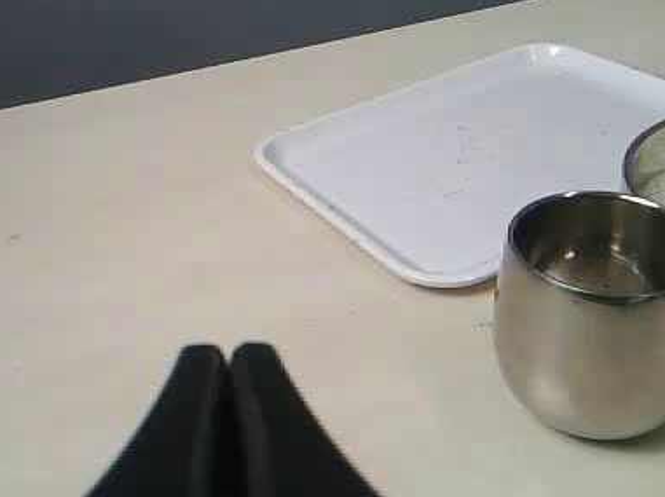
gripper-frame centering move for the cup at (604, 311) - 13.7 centimetres to the right / 8.0 centimetres down
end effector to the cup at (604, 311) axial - 17.3 centimetres
